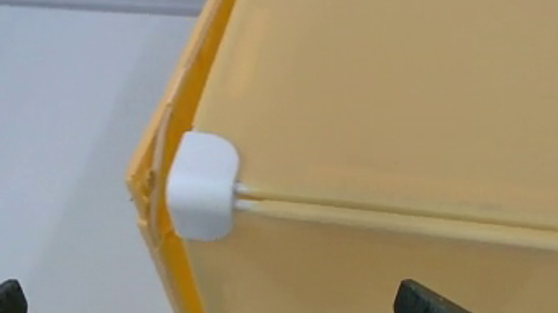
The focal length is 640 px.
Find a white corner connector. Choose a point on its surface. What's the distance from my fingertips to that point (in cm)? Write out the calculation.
Where the fingertips would meet: pixel (206, 293), depth ≈ 14.9 cm
White corner connector: pixel (205, 171), depth ≈ 20.4 cm
Forward = object depth − fingertip depth = 20.4 − 14.9 = 5.5 cm
Right of the fingertips ≈ -0.1 cm
Down from the fingertips ≈ -3.1 cm
Total distance = √(forward² + right² + down²) = √(5.5² + (-0.1)² + (-3.1)²) = 6.3 cm
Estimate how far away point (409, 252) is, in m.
0.197
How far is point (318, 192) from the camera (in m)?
0.196
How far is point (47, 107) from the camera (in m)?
0.771
